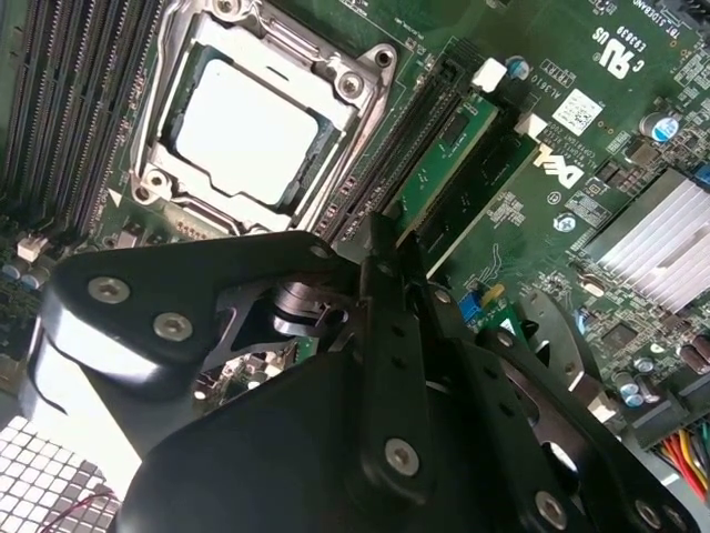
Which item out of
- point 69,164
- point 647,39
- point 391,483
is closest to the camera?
point 391,483

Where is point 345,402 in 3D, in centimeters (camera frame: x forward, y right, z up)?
(7.8, -0.1, -2.5)

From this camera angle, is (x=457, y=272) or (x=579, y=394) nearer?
(x=579, y=394)

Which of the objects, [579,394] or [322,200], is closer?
[579,394]

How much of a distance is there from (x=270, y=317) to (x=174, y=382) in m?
0.043

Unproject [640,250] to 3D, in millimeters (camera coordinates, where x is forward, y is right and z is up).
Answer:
(164, 108, 5)

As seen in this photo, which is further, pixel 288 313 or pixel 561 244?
pixel 561 244

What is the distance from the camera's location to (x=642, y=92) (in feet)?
0.486

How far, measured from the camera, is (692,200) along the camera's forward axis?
0.153 metres

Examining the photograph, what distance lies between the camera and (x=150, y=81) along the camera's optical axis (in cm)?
15.7

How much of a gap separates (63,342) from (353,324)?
5.7 centimetres

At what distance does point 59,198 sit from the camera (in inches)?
7.17

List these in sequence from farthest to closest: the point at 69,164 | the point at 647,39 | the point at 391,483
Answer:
the point at 69,164
the point at 647,39
the point at 391,483

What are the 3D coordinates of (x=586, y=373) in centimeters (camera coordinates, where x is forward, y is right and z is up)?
(12.6, 6.8, -3.2)

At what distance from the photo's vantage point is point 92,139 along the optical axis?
6.71 inches

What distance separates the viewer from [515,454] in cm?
7.4

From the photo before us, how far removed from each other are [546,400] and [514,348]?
1.9cm

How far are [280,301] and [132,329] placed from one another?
0.046m

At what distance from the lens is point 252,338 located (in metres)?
0.107

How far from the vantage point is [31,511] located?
0.180 meters

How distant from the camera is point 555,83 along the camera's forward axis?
149 millimetres

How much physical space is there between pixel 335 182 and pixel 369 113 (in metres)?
0.029

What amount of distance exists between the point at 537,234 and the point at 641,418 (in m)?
0.110
